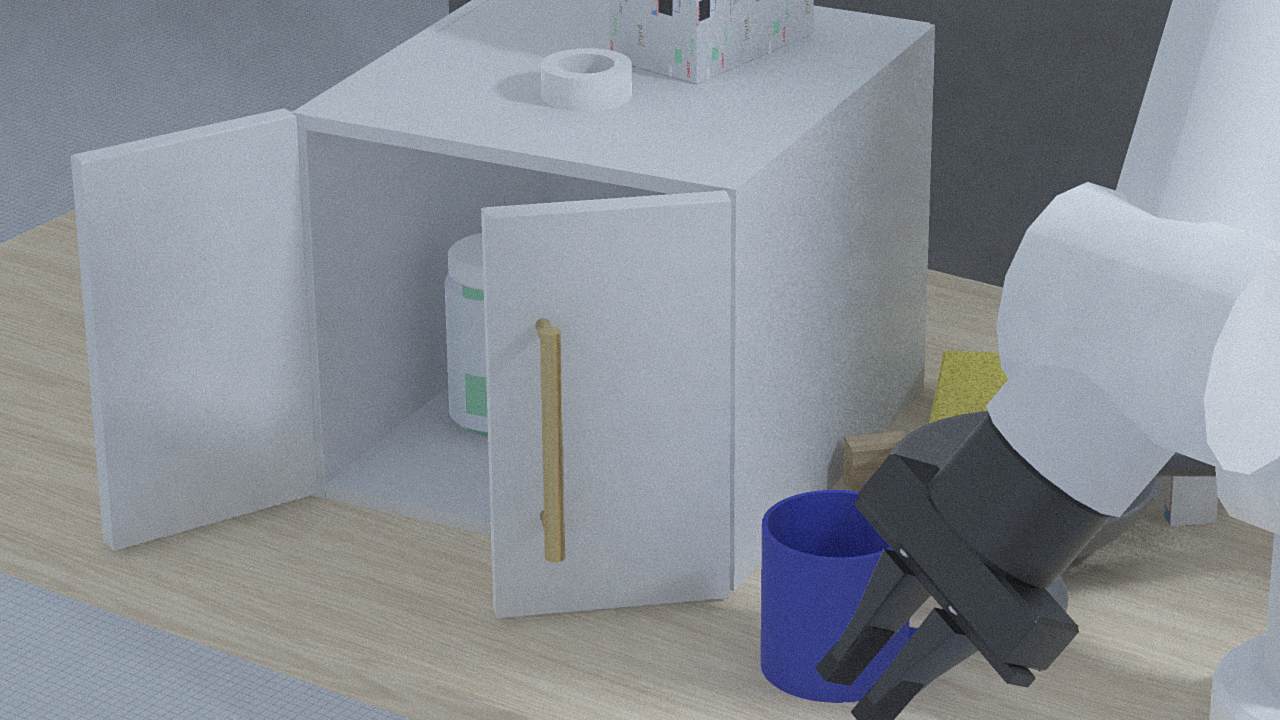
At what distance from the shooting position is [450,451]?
79.05 inches

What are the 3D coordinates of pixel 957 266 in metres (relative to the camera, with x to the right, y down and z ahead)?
(0.238, -0.070, 2.529)

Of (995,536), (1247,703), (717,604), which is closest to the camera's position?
(995,536)

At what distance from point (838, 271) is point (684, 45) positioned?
0.512ft

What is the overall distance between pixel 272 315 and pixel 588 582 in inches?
9.61

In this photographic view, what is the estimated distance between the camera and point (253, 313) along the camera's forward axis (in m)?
1.904

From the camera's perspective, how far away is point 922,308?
206.9 cm

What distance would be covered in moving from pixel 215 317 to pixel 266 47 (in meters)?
3.174

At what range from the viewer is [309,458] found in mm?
1960

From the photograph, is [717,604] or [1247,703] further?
[717,604]

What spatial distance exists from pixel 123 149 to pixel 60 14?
3414 mm

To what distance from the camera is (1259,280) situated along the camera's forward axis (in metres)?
1.273

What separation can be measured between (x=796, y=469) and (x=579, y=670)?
0.676 feet

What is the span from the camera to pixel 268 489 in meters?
1.953

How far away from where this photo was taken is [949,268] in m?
2.534

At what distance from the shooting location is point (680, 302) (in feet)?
5.824

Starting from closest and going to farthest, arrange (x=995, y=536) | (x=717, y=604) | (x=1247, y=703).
(x=995, y=536), (x=1247, y=703), (x=717, y=604)

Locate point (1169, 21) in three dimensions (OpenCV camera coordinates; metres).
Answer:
(0.216, -0.138, 1.375)

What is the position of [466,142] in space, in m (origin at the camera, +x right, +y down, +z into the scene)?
(-0.094, -0.118, 1.832)

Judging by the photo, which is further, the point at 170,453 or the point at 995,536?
the point at 170,453

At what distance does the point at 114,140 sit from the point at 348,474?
2.779 metres

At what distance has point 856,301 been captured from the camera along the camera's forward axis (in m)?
1.961
